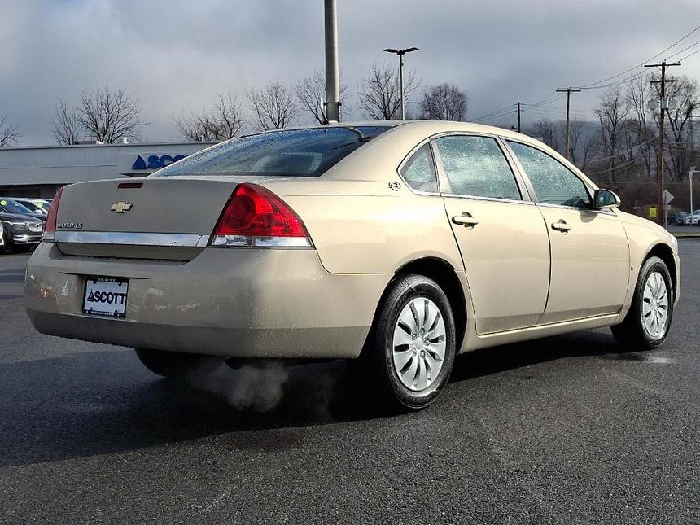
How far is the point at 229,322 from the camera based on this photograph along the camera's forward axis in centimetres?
364

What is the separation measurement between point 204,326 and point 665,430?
7.34ft

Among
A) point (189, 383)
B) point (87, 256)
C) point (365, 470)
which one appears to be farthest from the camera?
point (189, 383)

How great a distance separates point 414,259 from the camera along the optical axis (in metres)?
4.19

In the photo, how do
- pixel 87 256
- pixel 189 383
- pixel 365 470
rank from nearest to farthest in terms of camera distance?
pixel 365 470, pixel 87 256, pixel 189 383

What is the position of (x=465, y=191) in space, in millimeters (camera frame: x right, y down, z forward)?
(664, -406, 4733)

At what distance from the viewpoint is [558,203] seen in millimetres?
5468

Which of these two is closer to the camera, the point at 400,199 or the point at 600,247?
the point at 400,199

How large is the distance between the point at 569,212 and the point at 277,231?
2.53m

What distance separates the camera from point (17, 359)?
5.86 meters

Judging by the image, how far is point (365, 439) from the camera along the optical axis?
12.5 feet

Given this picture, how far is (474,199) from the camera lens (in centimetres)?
474

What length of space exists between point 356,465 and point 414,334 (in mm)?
982

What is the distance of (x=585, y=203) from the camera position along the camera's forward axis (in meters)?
5.74

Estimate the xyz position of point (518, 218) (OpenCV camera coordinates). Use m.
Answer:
(1.01, -0.26, 4.96)

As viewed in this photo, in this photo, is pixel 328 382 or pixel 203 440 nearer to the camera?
pixel 203 440

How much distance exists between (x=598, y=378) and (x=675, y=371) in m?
0.57

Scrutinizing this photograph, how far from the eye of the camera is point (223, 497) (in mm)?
3046

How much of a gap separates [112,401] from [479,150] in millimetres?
2613

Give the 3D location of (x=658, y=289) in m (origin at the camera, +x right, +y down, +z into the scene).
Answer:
(2.37, 0.21, 6.35)

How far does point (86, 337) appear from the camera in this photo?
13.3 ft

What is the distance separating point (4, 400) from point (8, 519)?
1.91 meters

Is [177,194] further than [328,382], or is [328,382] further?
[328,382]
